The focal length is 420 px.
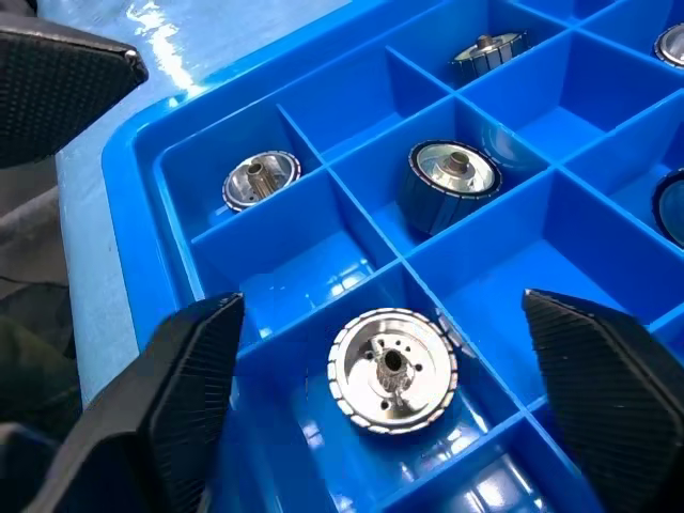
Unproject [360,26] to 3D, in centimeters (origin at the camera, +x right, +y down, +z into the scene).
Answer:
(1.1, -9.8, 17.9)

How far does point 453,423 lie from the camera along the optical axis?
0.418ft

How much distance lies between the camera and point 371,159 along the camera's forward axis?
0.163 metres

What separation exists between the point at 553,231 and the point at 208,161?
140mm

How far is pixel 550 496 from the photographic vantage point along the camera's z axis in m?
0.104

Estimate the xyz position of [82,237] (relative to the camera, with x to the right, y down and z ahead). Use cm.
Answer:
(-13.0, -0.9, 21.7)

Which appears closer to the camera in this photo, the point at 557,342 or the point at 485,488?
the point at 557,342

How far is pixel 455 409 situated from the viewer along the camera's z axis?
12.9 cm

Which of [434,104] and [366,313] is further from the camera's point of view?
[434,104]

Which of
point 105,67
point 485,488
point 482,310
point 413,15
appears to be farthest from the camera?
point 413,15

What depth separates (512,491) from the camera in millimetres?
112

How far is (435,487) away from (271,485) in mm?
38

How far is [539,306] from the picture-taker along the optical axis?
9.4 centimetres

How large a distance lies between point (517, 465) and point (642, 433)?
0.191 ft

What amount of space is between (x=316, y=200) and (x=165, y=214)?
2.17 inches

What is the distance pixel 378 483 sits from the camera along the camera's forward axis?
12.4 cm

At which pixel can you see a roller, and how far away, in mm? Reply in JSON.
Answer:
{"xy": [391, 369], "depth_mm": 121}

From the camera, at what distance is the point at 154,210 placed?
0.474 ft
